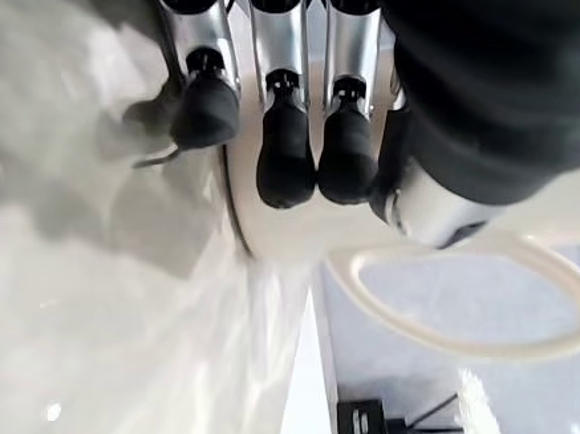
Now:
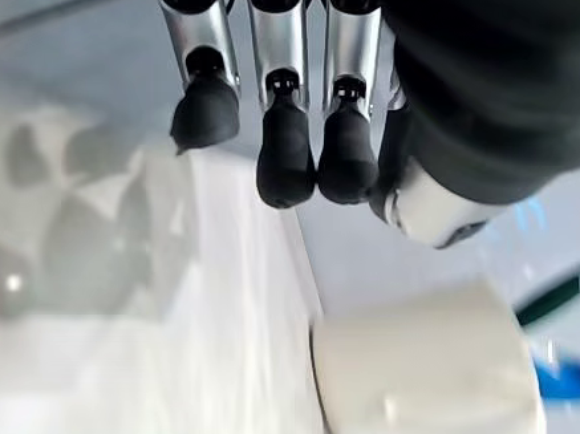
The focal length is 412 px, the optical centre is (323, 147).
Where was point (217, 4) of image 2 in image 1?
on the gripper
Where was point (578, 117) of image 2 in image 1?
on the gripper
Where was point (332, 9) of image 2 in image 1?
on the gripper
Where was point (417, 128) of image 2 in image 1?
on the gripper
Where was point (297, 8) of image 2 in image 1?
on the gripper
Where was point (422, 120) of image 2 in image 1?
on the gripper
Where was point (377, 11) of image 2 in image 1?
on the gripper
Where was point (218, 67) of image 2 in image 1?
on the gripper
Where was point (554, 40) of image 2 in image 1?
on the gripper
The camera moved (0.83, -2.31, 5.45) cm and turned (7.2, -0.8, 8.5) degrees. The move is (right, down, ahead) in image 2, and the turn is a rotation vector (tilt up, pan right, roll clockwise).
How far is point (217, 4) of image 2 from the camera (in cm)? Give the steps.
Match in image 1: it moves with the camera, so can't triangulate
Estimated depth: about 11.9 cm
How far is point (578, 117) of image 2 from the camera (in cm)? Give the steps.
Match in image 1: it moves with the camera, so can't triangulate
Estimated depth: about 5.7 cm
